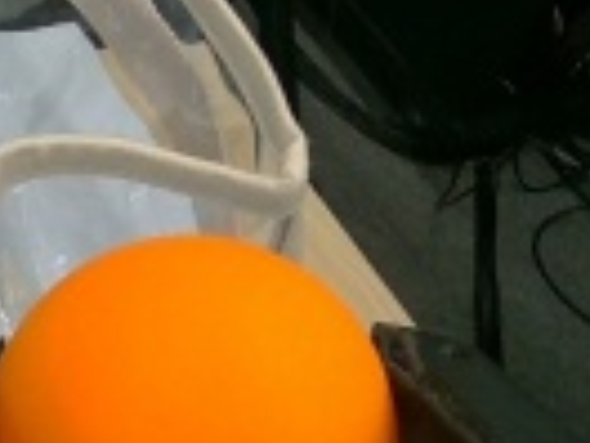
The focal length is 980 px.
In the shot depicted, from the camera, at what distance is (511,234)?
170.2cm

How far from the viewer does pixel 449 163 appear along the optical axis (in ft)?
5.780

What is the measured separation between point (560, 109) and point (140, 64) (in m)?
1.650

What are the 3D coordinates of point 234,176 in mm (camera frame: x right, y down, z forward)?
(-13, -9, 205)

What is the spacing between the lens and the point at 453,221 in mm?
1675

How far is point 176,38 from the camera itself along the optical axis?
0.286 meters

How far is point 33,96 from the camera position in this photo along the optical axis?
495mm

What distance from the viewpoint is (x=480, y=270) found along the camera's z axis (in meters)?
1.606

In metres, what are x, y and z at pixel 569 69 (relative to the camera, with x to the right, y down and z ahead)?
(0.458, -0.253, 1.840)

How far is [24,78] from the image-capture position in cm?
50.0

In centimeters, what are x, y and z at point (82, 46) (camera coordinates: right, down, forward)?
(-11.7, -9.6, 53.7)

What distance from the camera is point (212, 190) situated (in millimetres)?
206

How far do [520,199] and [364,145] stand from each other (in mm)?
291

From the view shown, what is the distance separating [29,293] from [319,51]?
1334mm

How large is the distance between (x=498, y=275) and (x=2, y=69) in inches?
48.21

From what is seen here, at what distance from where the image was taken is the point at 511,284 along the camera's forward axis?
5.323 feet
